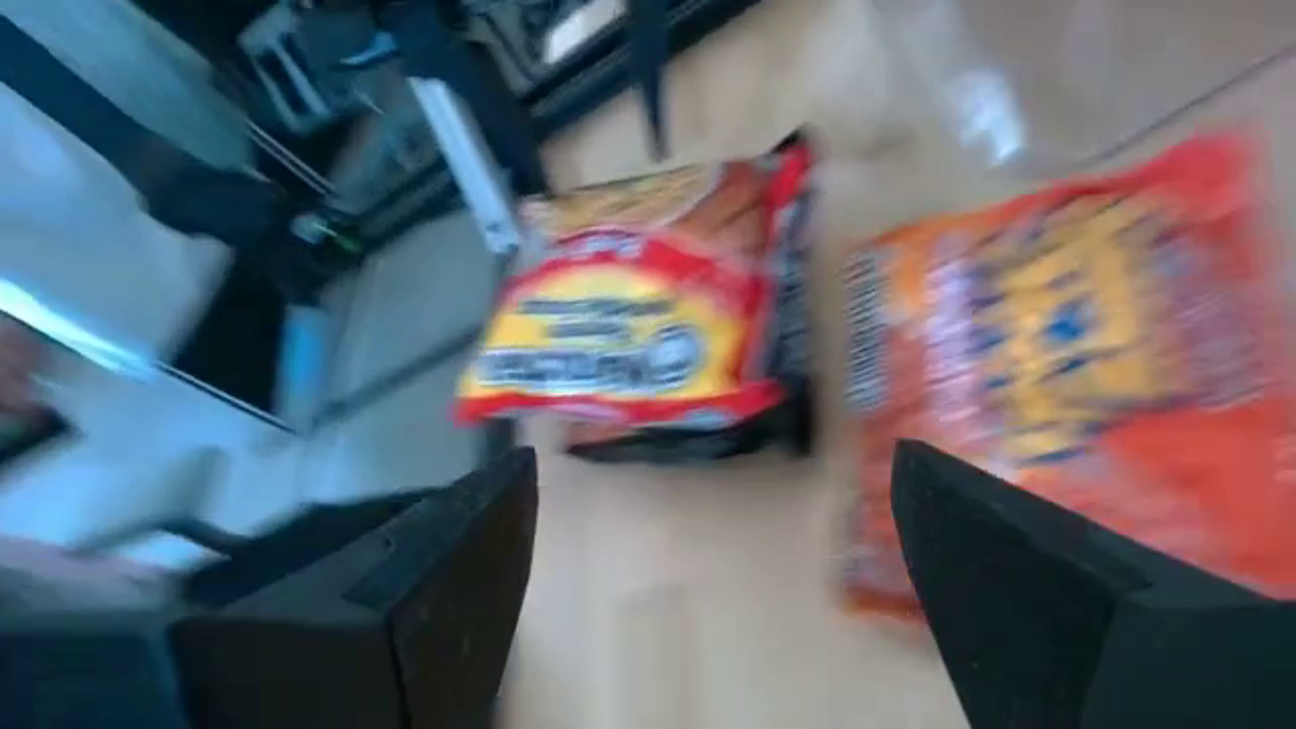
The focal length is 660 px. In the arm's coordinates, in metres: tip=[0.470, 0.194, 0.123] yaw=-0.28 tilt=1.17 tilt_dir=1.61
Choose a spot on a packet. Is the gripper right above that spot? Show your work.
Packet: pixel (1068, 337)
Where the gripper would land: (937, 655)
Error right in the picture ≈ 0.063 m
Error up in the picture ≈ 0.062 m
Picture right, in the arm's axes = (cos(yaw), sin(yaw)) = (cos(-0.28), sin(-0.28)) = (0.961, -0.276)
Picture up, in the arm's axes = (-sin(yaw), cos(yaw)) = (0.276, 0.961)
Move = error right × picture right + error up × picture up = 0.063 × (0.961, -0.276) + 0.062 × (0.276, 0.961) = (0.078, 0.042) m
New position = tip + move = (0.470, 0.194) + (0.078, 0.042) = (0.548, 0.236) m
Distance to move = √(0.078² + 0.042²) = 0.089 m
Lined up (within 0.02 m)? 0.089 ≥ 0.02, so no
